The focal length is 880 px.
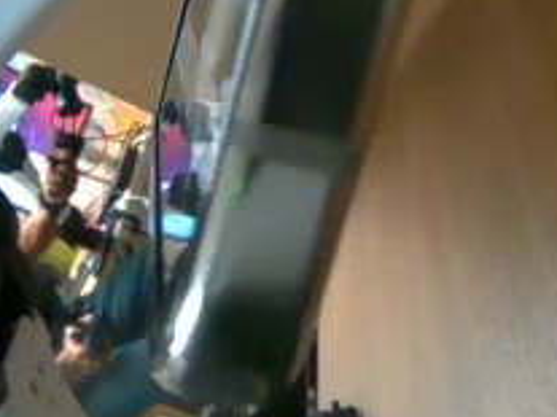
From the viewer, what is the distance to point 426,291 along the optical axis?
2.089 feet

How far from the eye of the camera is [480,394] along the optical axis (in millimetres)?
528

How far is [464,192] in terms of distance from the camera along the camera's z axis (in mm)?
641

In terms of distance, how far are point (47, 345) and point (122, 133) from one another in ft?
6.981

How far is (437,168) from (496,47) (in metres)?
0.107

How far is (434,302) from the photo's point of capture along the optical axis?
0.623m

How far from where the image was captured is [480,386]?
1.744ft

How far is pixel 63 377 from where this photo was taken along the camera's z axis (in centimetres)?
41.3

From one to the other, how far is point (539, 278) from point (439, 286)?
11.6 cm

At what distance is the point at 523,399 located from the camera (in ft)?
1.599

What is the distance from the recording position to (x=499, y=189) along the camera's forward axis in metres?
0.597

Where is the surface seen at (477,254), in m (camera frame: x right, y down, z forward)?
(0.134, 0.030, 0.592)

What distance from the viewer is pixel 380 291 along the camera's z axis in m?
0.709

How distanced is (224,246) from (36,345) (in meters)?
0.363

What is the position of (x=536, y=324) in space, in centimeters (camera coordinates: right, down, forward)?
(14.7, 6.5, 50.3)

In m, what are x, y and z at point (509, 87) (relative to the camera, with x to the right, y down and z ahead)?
(0.172, -0.090, 0.641)
